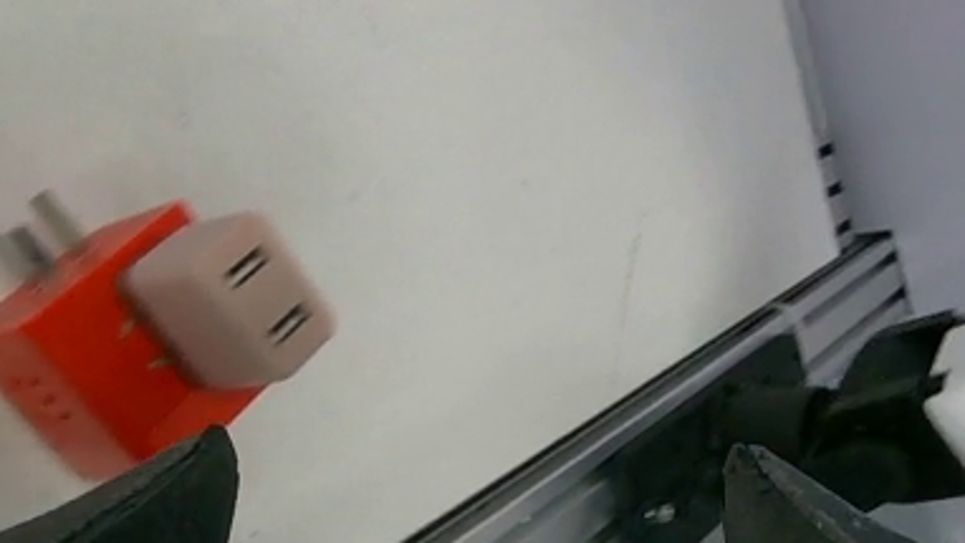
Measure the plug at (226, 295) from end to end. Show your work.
Real span ≈ 4.8 cm
Opposite edges: (177, 230), (289, 376)
Span in the image = √((289 - 177)² + (376 - 230)²) = 184 px
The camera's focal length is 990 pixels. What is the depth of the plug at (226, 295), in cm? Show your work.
Depth = focal length · real span / span in the image = 990 · 4.8 / 184 = 25.8 cm
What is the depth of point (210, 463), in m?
0.140
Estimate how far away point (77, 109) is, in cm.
31.8
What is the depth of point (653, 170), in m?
0.545
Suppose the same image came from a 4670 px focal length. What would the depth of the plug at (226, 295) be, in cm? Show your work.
Depth = focal length · real span / span in the image = 4670 · 4.8 / 184 = 121.8 cm
